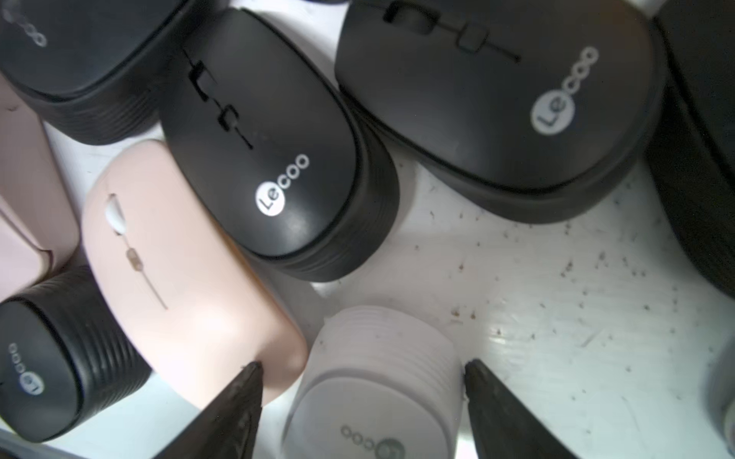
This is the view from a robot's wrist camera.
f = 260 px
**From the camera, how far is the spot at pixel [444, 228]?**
3.9 in

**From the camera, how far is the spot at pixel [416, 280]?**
4.0 in

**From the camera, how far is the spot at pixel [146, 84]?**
3.7 in

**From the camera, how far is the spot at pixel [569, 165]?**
2.6 in

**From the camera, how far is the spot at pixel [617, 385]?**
3.8 in

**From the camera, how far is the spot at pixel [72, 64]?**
3.3 in

